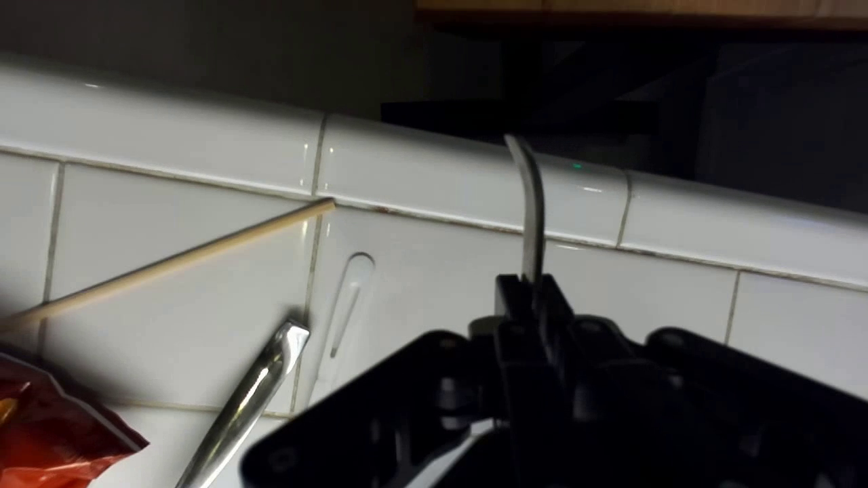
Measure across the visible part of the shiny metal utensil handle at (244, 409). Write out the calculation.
Physical span ≈ 1.6 cm
Edges: (229, 399), (257, 418)
Apparent span = √((257 - 229)² + (418 - 399)²) = 34 px
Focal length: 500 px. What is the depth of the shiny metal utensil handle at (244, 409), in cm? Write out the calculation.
Distance = focal length · physical span / apparent span = 500 · 1.6 / 34 = 23.5 cm
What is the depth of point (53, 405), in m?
0.205
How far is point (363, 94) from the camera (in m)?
1.088
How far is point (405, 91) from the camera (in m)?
1.099
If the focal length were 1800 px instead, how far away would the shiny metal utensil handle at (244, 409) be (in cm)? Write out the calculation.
Distance = focal length · physical span / apparent span = 1800 · 1.6 / 34 = 84.7 cm
